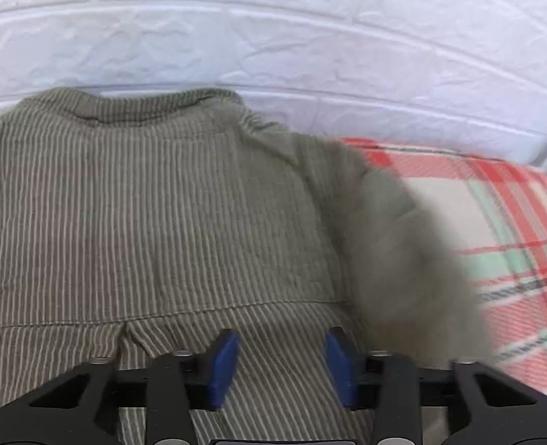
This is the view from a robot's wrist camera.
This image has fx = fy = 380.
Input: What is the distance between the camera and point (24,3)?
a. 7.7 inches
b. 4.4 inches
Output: a
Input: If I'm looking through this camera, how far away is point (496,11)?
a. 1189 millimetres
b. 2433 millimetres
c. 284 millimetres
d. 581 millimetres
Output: c
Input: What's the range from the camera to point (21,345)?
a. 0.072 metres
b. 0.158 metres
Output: b
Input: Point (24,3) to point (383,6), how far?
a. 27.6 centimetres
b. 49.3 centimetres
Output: a
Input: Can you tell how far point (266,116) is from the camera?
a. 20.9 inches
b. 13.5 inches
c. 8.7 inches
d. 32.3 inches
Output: b
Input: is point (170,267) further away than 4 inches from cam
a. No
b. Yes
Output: b
